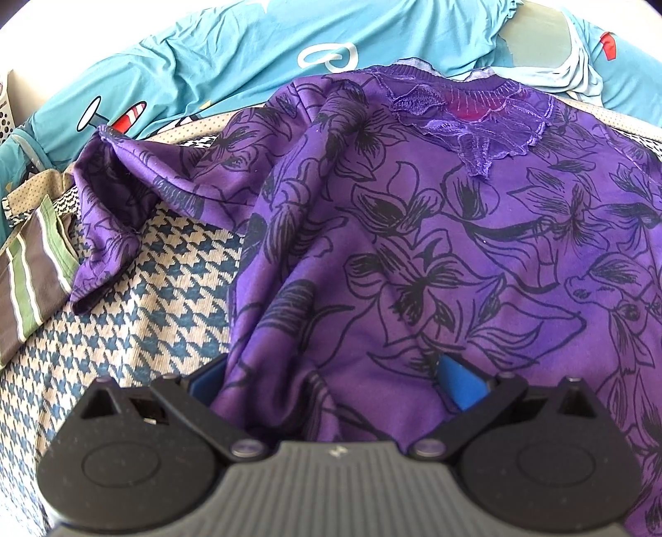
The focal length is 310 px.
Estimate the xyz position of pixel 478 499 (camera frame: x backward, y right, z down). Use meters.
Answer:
(-0.042, 0.026, 0.039)

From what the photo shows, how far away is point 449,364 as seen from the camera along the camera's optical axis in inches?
4.76

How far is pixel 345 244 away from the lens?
0.158 m

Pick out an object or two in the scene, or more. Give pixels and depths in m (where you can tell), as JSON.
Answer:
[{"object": "houndstooth cover", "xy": [137, 314], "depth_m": 0.189}, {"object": "striped cloth", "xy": [29, 273]}, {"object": "teal printed sheet", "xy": [232, 58], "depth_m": 0.308}]

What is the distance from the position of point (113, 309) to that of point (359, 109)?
0.274 metres

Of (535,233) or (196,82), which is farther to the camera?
(196,82)

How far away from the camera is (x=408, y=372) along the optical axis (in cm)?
13.2

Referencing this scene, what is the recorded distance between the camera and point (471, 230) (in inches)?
7.57

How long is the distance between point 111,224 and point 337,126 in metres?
0.195

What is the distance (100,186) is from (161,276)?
4.39 inches

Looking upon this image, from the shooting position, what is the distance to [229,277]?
209 mm

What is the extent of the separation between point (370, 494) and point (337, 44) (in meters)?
0.427

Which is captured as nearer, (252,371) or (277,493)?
(277,493)

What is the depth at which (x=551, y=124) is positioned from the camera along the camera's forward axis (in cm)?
26.5

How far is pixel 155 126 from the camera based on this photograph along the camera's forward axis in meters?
0.344

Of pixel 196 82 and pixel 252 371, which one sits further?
pixel 196 82

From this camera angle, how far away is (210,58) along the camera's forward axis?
303 millimetres

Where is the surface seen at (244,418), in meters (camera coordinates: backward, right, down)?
(-0.100, -0.034, 0.048)
